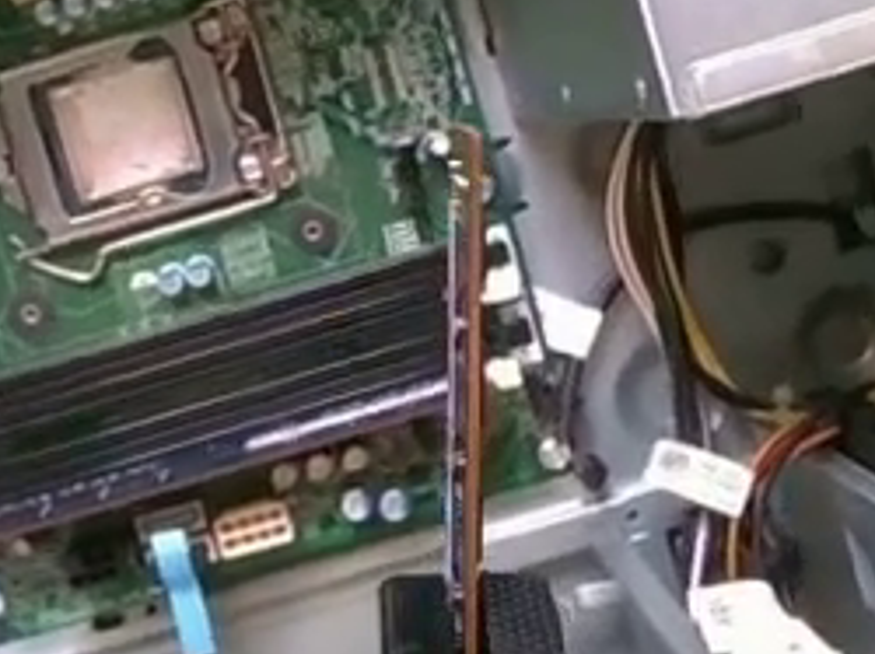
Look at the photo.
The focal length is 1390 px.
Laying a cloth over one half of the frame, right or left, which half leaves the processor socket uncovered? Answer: right
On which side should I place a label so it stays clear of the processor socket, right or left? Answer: right
